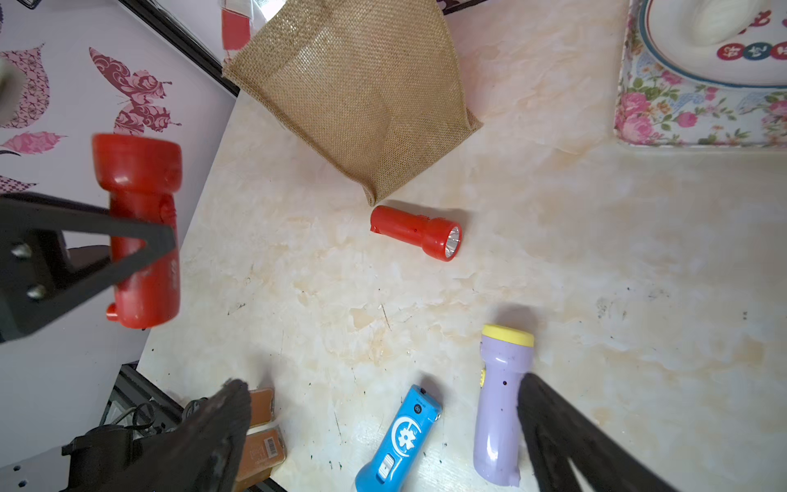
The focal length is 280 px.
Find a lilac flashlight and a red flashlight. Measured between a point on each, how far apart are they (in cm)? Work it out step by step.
Lilac flashlight: pixel (506, 345), depth ≈ 25.1 cm
Red flashlight: pixel (435, 234), depth ≈ 31.7 cm
Difference in the image plane ≈ 10.8 cm
Depth difference = 31.7 − 25.1 = 6.6 cm
Distance = √(difference in the image plane² + depth difference²) = √(10.8² + 6.6²) = 12.7 cm
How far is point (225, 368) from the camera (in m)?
0.477
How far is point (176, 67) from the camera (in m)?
0.696
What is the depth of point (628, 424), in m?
0.230
